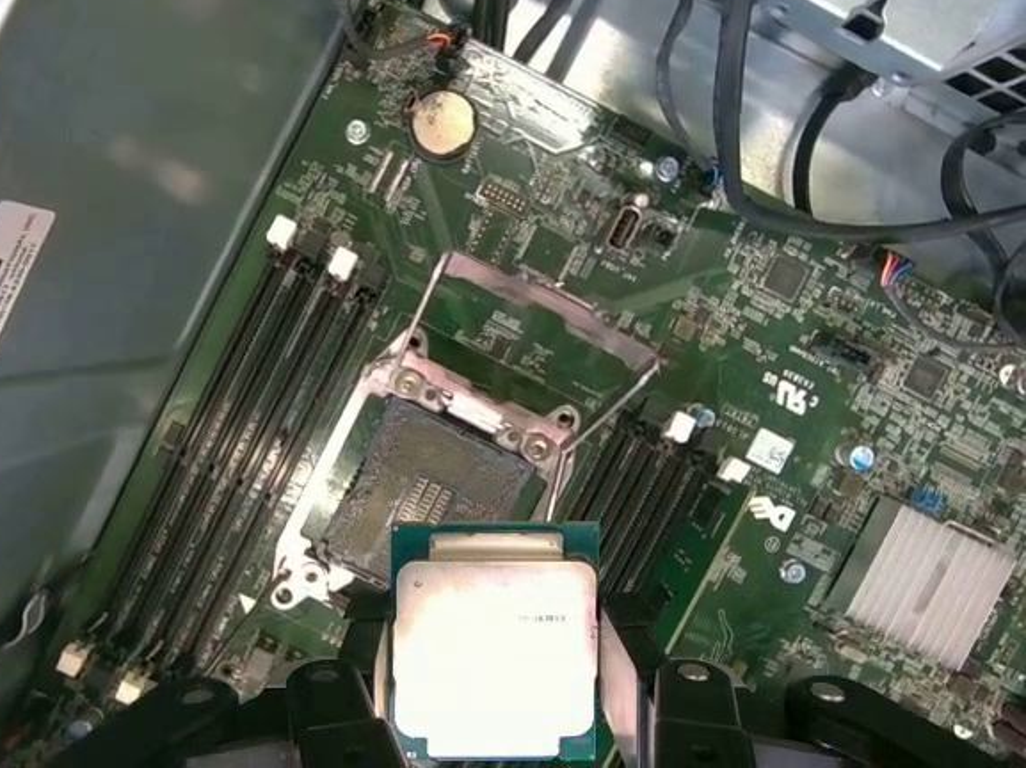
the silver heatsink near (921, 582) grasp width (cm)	4.8
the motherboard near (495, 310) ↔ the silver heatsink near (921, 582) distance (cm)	16.7
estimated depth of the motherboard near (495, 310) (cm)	23.2
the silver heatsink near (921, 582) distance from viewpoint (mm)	229
